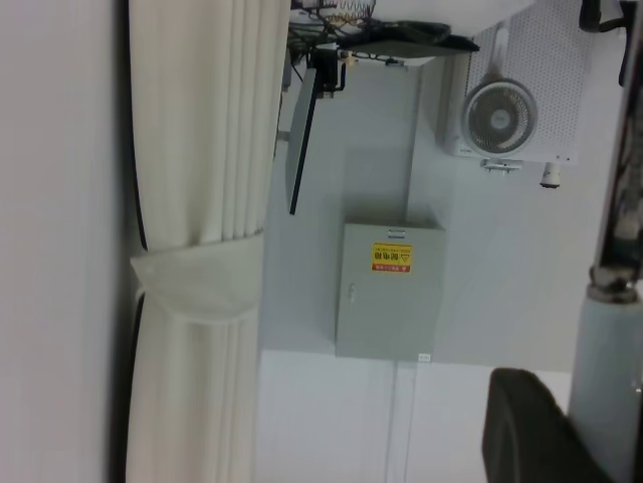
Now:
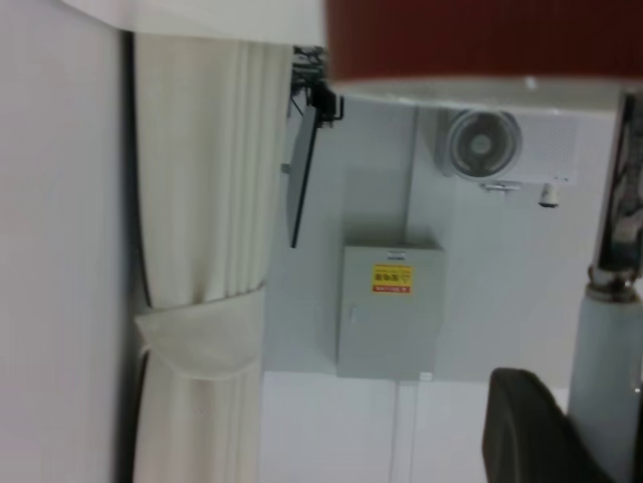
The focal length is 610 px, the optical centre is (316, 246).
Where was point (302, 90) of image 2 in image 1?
[302, 57]
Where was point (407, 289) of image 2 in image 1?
[407, 268]
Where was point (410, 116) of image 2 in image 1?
[412, 93]
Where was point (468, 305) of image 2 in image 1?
[468, 285]
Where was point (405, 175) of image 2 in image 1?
[406, 153]
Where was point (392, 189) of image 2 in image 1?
[393, 168]
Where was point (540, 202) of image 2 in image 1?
[541, 183]
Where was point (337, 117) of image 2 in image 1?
[338, 87]
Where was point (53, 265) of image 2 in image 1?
[44, 183]
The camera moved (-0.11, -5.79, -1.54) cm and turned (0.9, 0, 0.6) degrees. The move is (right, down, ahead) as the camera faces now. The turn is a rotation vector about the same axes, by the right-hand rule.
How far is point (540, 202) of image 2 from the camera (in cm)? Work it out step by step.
Same point in image 1: (541, 183)
Lens distortion: small
With the camera's turn undone = (541, 183) rotated by (-0.9, 0, -0.6) degrees = (540, 190)
Parallax in y = 190 − 202 = -12 px
Pixels from centre = 190 − 246 = -56 px
Depth = (focal length × move down − pixels from centre × move ahead) ÷ parallax = (610 × (-5.79) − (-56) × (-1.54)) ÷ (-12) = (-3531.9 − 86.24) ÷ (-12) = -3618.14 ÷ (-12) = 301.5 cm
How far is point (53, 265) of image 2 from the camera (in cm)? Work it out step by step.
Same point in image 1: (44, 183)
Lens distortion: small
With the camera's turn undone = (44, 183) rotated by (-0.9, 0, -0.6) degrees = (44, 196)
Parallax in y = 196 − 265 = -69 px
Pixels from centre = 196 − 246 = -50 px
Depth = (focal length × move down − pixels from centre × move ahead) ÷ parallax = (610 × (-5.79) − (-50) × (-1.54)) ÷ (-69) = (-3531.9 − 77) ÷ (-69) = -3608.9 ÷ (-69) = 52.3 cm
